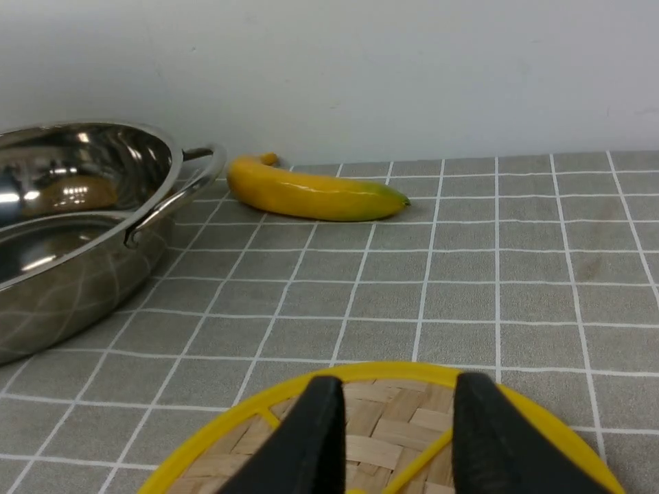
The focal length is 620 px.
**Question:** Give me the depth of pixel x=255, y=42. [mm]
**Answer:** Somewhere near 524 mm.

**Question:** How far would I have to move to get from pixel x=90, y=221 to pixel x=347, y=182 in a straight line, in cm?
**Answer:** 22.0 cm

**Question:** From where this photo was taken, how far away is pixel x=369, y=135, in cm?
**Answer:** Roughly 55.5 cm.

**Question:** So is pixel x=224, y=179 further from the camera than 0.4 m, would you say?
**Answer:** Yes

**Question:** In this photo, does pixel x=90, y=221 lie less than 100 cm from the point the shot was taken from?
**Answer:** Yes

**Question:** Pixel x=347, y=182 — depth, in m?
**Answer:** About 0.478 m from the camera.

